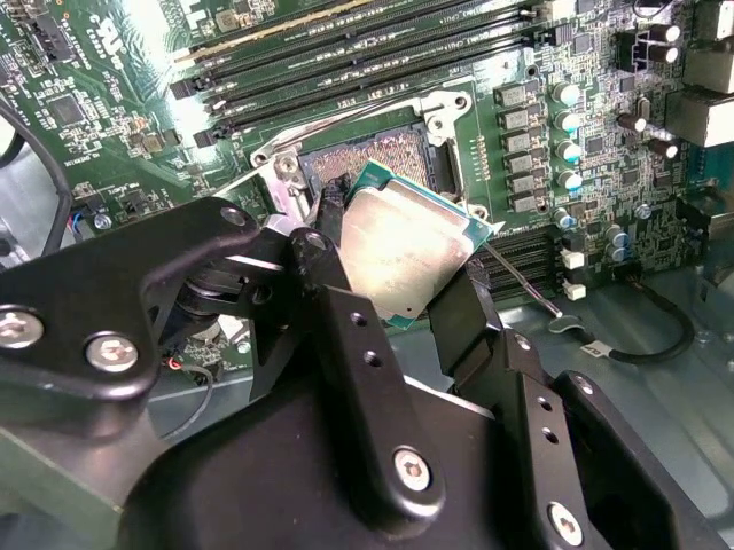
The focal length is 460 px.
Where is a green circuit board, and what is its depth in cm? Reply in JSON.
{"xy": [158, 97], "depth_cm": 19.6}
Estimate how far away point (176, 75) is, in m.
0.190
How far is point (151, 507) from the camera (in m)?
0.052
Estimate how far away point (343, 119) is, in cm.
20.0
